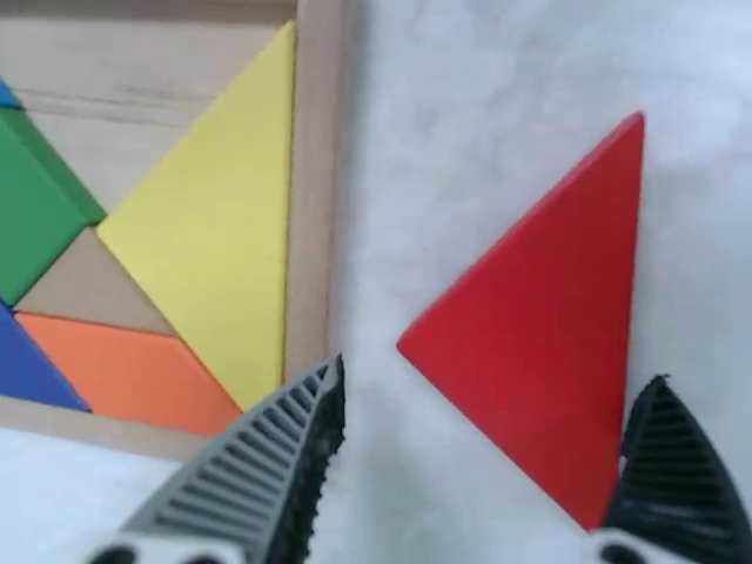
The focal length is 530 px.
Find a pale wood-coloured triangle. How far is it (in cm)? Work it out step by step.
Position in the image: (100, 283)
Opposite edges: (95, 322), (107, 248)
Apparent size = √((107 − 95)² + (322 − 248)²) = 75 px
True size ≈ 2.1 cm
Depth = focal length × true size / apparent size = 530 × 2.1 / 75 = 14.8 cm
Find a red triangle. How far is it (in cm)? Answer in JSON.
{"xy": [552, 319], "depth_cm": 12.1}
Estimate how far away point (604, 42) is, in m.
0.109
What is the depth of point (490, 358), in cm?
12.5
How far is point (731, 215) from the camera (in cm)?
11.0
